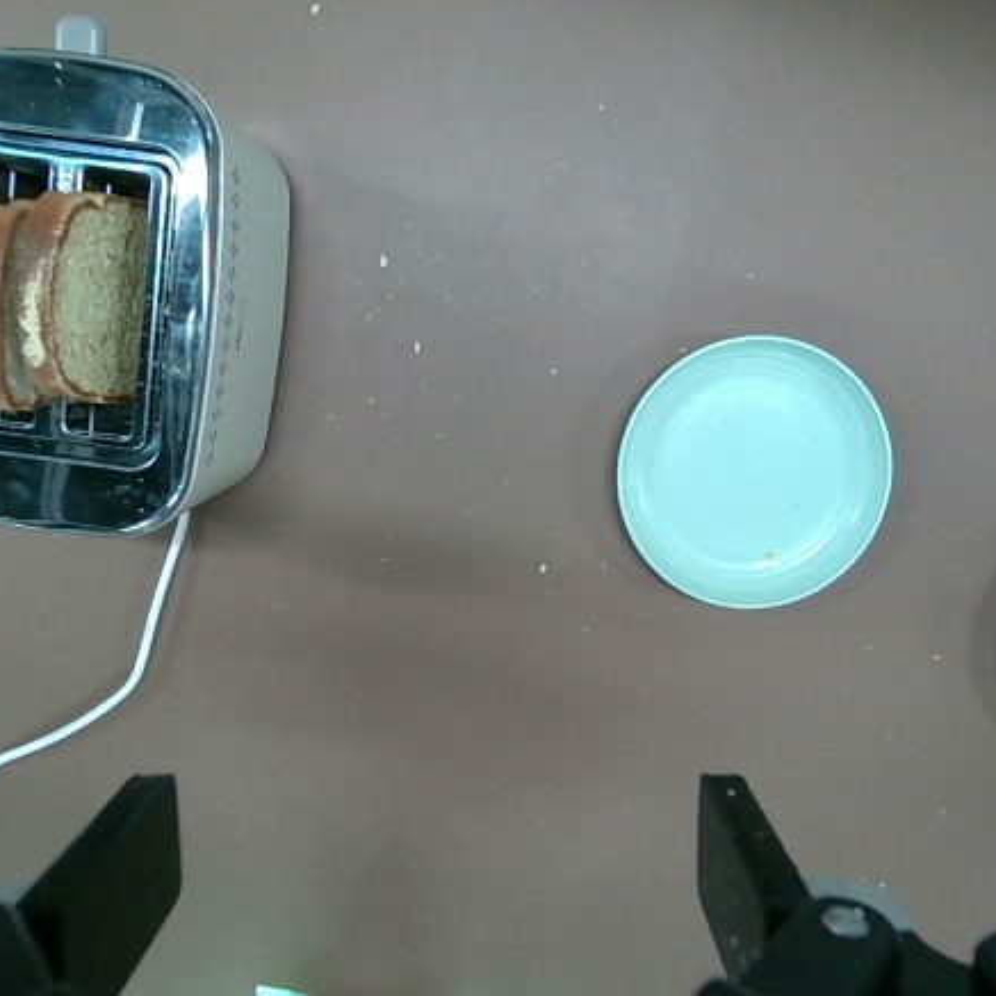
If this photo were printed and then turned round through a half circle, which side would the bread slice near column 83, row 272 be on, left or right? -> right
After a pan to centre the toaster near column 67, row 117 that stops halfway, on which side of centre does the toaster near column 67, row 117 remain, right or left? -> left
If you crop this photo a little at a time from the bottom edge, which of the bread slice near column 83, row 272 or the toaster near column 67, row 117 gets cut off first? -> the bread slice
